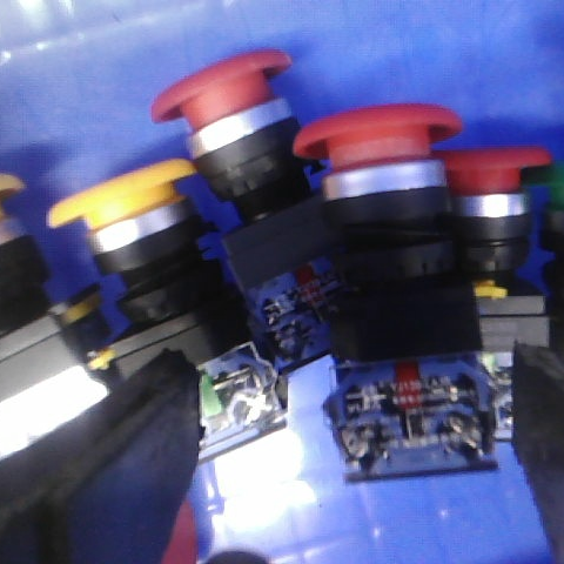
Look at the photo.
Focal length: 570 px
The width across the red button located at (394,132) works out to 0.012 metres.
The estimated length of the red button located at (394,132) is 0.037 metres.
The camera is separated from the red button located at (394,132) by 0.124 metres.
